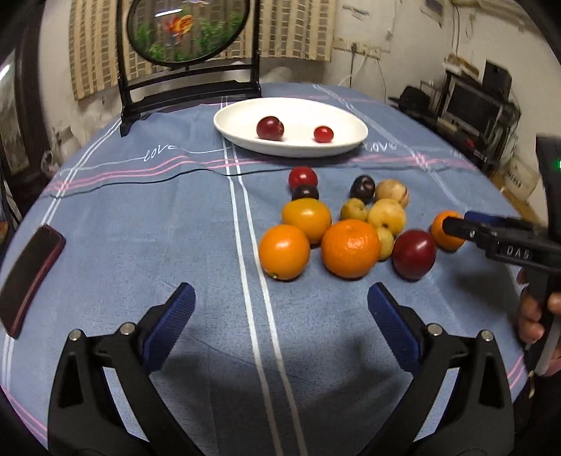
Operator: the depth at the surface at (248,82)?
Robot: About 18.2 in from the camera.
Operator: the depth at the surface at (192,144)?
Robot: About 12.2 in from the camera.
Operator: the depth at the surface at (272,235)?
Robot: About 5.8 in from the camera.
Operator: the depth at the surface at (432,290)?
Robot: About 5.9 in from the camera.
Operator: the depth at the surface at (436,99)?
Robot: About 40.8 in from the camera.
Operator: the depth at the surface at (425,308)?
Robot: About 5.4 in from the camera.
